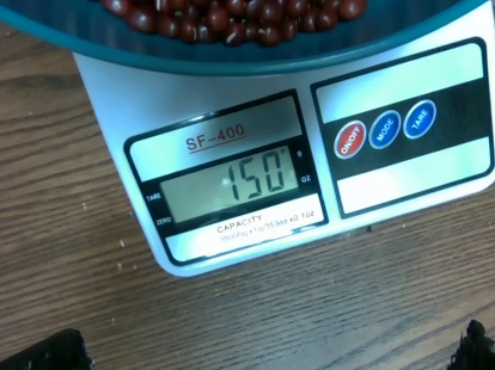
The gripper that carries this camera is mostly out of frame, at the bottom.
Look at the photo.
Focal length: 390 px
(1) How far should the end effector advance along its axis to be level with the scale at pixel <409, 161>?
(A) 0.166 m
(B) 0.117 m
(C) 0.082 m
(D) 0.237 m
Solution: (C)
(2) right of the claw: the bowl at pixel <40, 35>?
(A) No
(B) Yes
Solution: (A)
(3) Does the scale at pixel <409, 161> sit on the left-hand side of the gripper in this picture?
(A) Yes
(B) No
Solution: (B)
